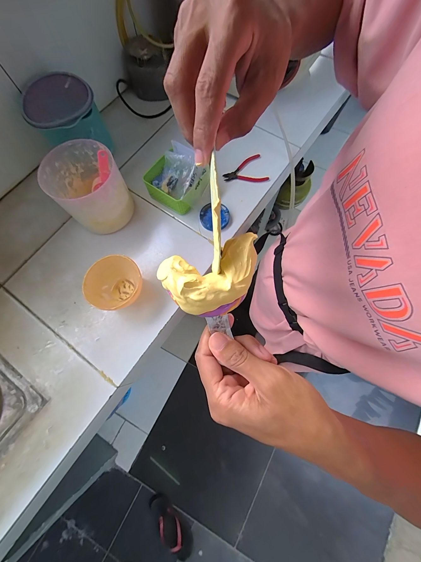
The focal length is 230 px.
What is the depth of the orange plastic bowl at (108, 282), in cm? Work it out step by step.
Opposite edges: (82, 282), (142, 282)
Physical size ≈ 13.6 cm
Size in pixels = 142 - 82 = 60 px
Depth = focal length × physical size / size in pixels = 230 × 13.6 / 60 = 52.1 cm
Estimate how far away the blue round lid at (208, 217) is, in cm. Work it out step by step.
Opposite edges: (199, 217), (230, 217)
Physical size ≈ 8.4 cm
Size in pixels = 230 - 199 = 31 px
Depth = focal length × physical size / size in pixels = 230 × 8.4 / 31 = 62.3 cm
